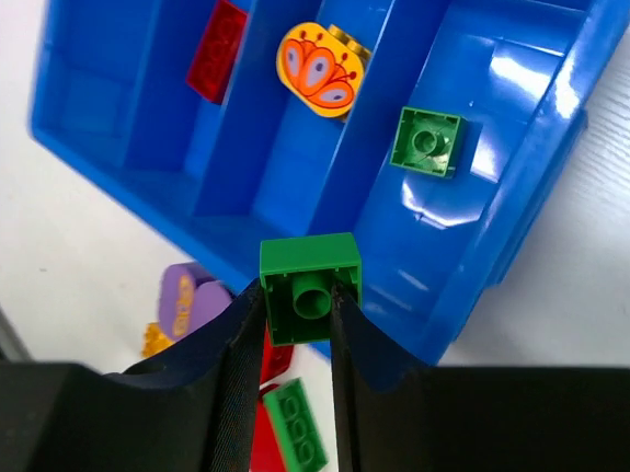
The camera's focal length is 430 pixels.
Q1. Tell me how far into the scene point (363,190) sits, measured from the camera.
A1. 25.9cm

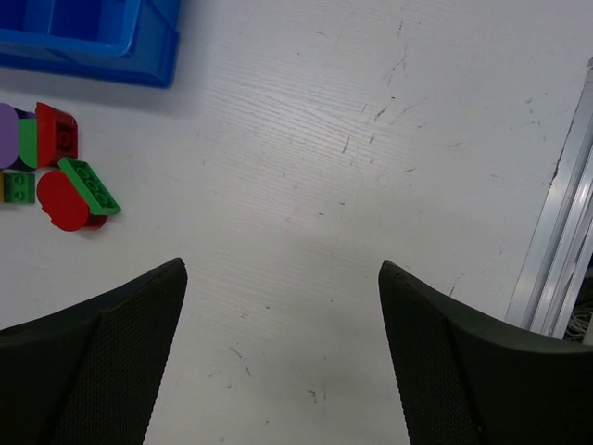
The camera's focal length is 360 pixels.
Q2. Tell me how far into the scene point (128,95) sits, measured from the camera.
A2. 36.8cm

